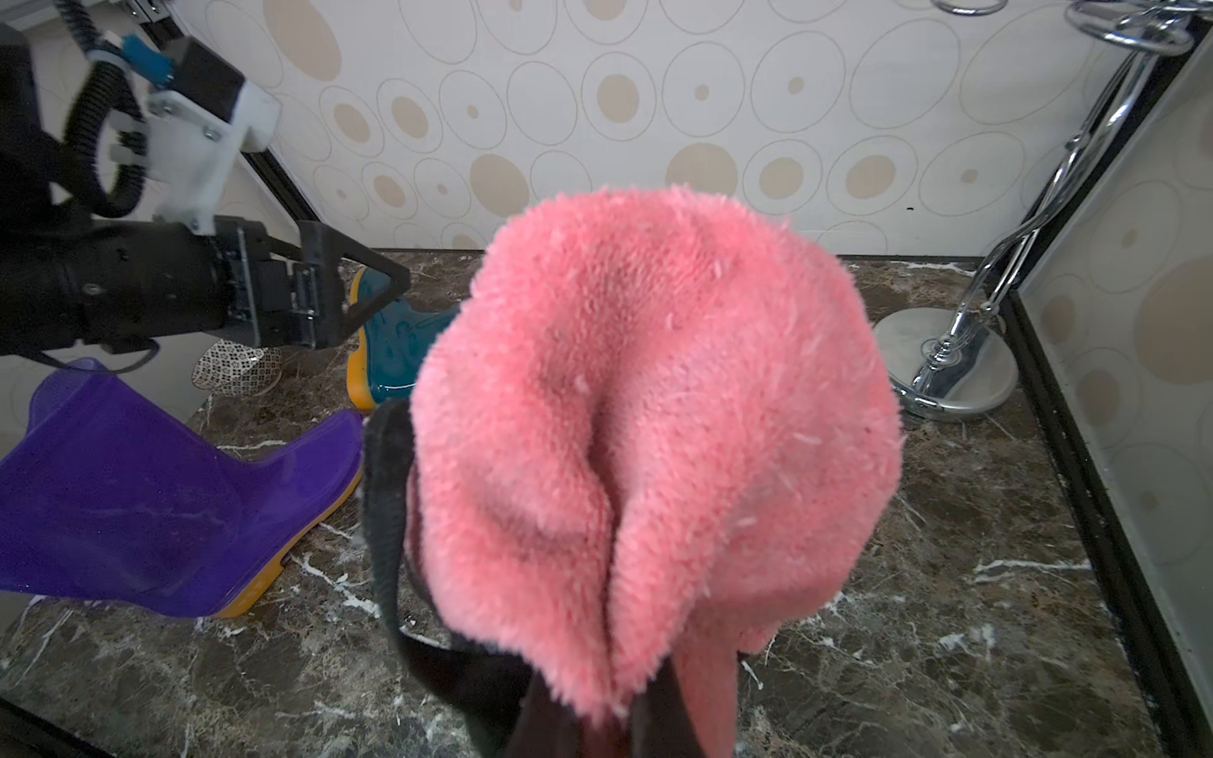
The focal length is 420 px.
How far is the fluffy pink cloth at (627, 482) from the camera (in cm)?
6.7
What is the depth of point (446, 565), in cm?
7.0
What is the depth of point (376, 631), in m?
0.43
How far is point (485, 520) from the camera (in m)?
0.07
